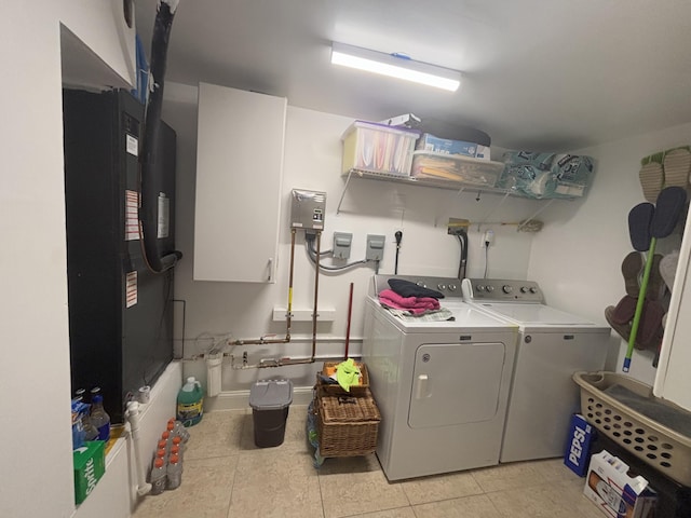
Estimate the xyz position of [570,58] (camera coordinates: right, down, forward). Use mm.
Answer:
(1055, -938, 1294)

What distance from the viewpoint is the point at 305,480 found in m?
1.67

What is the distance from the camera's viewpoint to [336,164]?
2.19m

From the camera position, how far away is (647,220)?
6.00 ft

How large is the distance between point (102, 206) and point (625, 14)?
2209mm

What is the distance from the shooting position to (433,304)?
185cm

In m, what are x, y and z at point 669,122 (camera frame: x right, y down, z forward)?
(2.10, -0.89, 1.79)

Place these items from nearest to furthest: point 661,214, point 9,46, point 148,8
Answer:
point 9,46 < point 148,8 < point 661,214

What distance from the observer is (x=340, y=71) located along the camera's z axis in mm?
1584

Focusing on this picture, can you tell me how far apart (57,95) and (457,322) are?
77.5 inches

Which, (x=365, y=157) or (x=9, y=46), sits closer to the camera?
(x=9, y=46)

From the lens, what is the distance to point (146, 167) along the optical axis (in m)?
1.29

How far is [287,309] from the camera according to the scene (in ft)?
7.25

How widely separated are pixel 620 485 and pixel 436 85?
2.45 metres

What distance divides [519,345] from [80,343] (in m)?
2.39

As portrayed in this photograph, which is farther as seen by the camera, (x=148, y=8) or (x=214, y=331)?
(x=214, y=331)

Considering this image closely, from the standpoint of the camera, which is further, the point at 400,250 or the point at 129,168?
the point at 400,250

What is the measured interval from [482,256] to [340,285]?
136 cm

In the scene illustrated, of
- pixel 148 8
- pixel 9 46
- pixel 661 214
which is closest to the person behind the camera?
pixel 9 46

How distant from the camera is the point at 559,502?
5.48 ft

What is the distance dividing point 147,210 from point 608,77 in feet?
7.83

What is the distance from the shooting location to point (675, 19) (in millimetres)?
1020

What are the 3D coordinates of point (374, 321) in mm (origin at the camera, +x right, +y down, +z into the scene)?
(217, 471, 2094)
